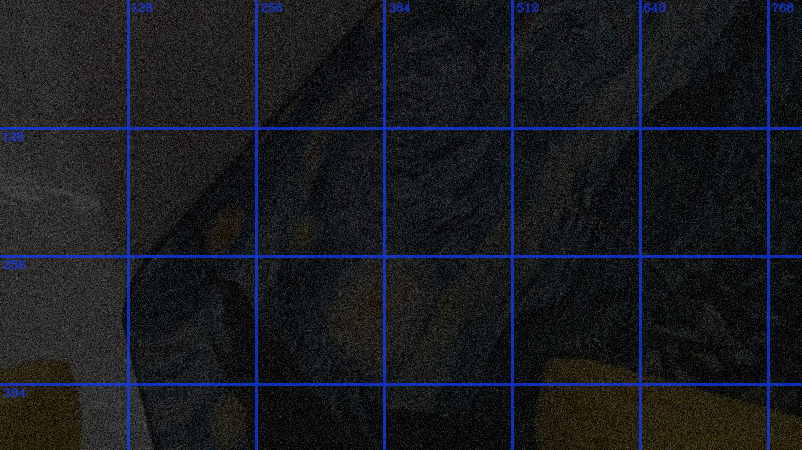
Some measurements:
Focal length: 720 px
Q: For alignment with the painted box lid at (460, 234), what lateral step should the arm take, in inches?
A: 1.0 in right.
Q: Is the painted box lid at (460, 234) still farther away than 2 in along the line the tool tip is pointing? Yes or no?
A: No.
